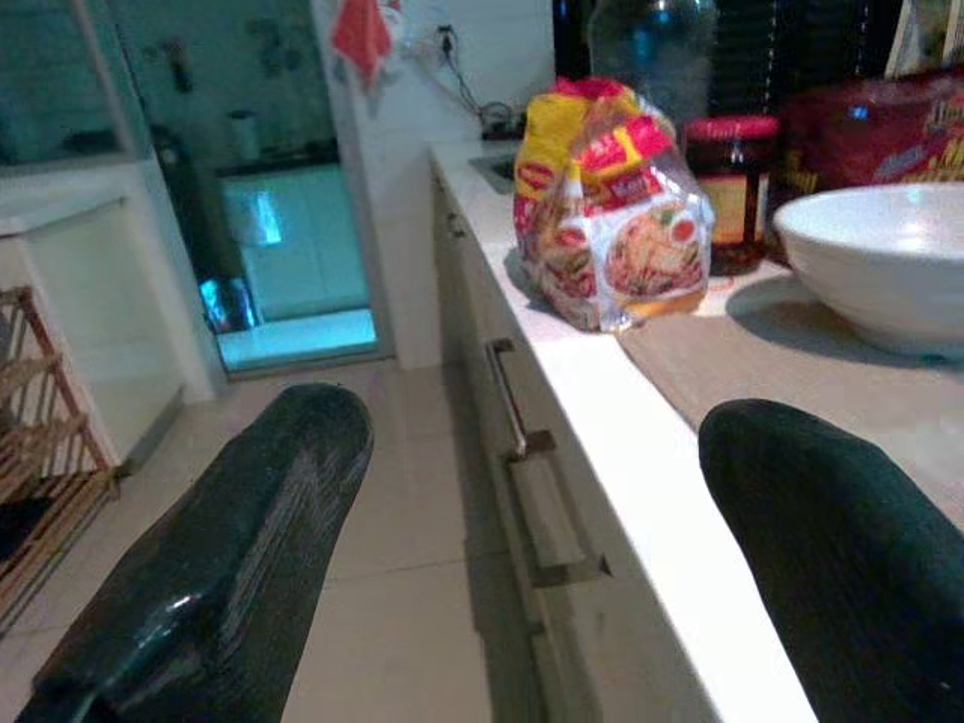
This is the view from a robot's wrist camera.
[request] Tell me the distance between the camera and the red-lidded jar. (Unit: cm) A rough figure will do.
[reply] 42 centimeters
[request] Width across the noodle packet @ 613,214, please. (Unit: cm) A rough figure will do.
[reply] 14 centimeters
